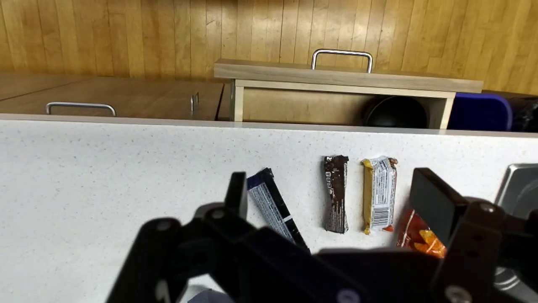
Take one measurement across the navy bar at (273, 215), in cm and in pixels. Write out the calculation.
Physical size ≈ 3.9 cm
Edge pixels: (264, 220), (287, 209)
Size in pixels = √((287 − 264)² + (220 − 209)²) = 25 px
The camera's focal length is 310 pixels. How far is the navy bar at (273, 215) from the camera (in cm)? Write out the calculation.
Distance from the camera = focal length × physical size ÷ size in pixels = 310 × 3.9 ÷ 25 = 48.4 cm
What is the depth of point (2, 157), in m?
0.396
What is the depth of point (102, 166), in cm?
41.5
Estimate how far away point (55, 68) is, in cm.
117.5
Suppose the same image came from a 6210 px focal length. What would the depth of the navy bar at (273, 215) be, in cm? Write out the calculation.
Distance from the camera = focal length × physical size ÷ size in pixels = 6210 × 3.9 ÷ 25 = 968.8 cm
